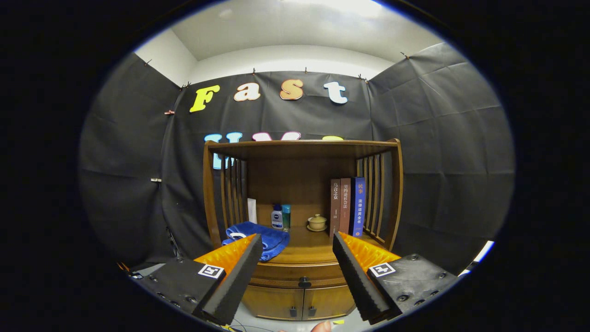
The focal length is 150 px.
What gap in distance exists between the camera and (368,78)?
1238mm

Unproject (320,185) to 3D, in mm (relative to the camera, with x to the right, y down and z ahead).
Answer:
(101, 69, 695)

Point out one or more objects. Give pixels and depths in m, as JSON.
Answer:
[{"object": "bottle", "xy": [277, 216], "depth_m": 0.641}, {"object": "small wooden cabinet", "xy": [302, 203], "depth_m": 0.690}, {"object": "countertop", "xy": [309, 249], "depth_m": 0.446}, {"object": "blue towel", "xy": [274, 241], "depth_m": 0.419}, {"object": "closed drawer", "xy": [299, 275], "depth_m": 0.330}, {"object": "small lidded pot", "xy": [317, 222], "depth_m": 0.594}]

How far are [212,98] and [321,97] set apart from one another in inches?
38.42

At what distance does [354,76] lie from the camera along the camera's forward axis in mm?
1238

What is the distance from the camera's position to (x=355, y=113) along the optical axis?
113.6 cm

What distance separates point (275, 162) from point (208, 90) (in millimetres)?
1191

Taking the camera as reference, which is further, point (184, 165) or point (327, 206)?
point (184, 165)

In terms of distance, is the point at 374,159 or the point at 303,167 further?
the point at 303,167

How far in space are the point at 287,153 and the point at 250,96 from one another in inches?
37.64

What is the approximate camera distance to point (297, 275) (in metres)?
0.331

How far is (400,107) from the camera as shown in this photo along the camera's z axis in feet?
2.835

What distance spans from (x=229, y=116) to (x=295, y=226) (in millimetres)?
1036

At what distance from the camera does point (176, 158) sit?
947 mm

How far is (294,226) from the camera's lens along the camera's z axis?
67.0 centimetres

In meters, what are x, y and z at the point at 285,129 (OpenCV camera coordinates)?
(-0.099, -0.367, 1.083)

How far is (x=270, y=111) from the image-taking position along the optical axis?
42.83 inches
